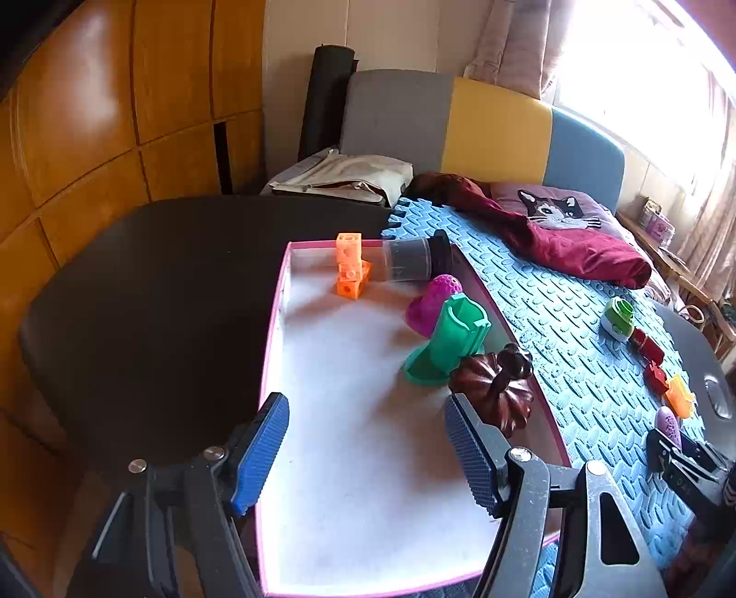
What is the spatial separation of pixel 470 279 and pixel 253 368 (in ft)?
0.723

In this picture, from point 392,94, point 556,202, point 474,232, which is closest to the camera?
point 474,232

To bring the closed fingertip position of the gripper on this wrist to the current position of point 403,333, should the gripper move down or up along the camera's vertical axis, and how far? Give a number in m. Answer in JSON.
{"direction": "up", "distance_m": 0.024}

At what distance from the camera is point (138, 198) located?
594 mm

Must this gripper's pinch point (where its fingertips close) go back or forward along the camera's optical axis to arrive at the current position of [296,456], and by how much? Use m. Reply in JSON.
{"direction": "forward", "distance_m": 0.030}

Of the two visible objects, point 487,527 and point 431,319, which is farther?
point 431,319

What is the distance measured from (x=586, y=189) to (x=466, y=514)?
1133 mm

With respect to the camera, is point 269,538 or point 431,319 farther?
point 431,319

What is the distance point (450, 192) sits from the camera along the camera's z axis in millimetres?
503

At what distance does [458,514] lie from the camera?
137mm

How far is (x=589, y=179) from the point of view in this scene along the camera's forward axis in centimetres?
69.9

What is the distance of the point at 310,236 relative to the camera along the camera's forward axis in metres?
0.380

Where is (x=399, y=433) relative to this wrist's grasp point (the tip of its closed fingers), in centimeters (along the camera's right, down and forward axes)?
(2.3, 4.0, 4.6)

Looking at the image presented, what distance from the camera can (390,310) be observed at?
0.259 metres

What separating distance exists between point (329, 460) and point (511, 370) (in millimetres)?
122

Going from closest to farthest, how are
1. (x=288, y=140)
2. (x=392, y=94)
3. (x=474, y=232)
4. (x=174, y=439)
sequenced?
(x=174, y=439), (x=474, y=232), (x=392, y=94), (x=288, y=140)

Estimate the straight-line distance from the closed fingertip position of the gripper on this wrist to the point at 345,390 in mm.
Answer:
70

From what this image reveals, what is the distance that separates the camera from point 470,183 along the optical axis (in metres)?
0.587

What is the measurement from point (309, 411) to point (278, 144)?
1.430m

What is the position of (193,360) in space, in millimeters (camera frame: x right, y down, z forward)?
(-158, 36, 223)

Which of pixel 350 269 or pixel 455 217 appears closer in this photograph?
pixel 350 269

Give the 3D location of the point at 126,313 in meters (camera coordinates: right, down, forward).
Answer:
(-0.304, -0.009, 0.264)

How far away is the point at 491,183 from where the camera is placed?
2.698 feet

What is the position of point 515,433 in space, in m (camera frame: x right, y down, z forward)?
(0.111, 0.083, 0.176)

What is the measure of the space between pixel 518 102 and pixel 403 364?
1.038 meters

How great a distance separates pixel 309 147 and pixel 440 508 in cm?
119.0

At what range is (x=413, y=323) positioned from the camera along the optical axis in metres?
0.247
